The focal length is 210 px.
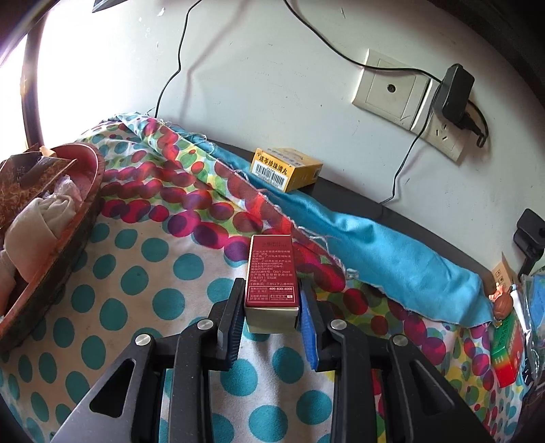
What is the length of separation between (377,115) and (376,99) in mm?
22

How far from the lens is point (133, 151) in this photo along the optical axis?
0.772 feet

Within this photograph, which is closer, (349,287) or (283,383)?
(283,383)

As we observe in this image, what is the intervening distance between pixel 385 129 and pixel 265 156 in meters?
0.165

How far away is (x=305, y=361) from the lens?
11.5cm

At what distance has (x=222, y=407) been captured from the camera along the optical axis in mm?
86

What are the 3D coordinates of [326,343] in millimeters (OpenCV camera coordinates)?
(21, 44, 72)

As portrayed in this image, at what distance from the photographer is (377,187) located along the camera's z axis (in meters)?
0.275

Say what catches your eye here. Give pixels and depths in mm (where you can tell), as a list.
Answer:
- dark-red cardboard box (271, 273): 120 mm
- dotted cloth (136, 273): 134 mm
- plugged-in socket plate (443, 136)

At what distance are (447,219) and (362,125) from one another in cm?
20.2

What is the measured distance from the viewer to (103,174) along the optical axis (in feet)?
0.492

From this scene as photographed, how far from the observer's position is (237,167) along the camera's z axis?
0.769 feet

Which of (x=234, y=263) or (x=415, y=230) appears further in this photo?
(x=415, y=230)

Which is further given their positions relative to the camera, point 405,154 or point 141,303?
point 405,154

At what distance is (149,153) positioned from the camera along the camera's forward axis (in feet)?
0.779

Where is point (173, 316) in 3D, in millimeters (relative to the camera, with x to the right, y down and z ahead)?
(-65, 56, 120)

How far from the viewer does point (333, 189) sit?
10.78 inches

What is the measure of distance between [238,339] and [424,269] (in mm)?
187
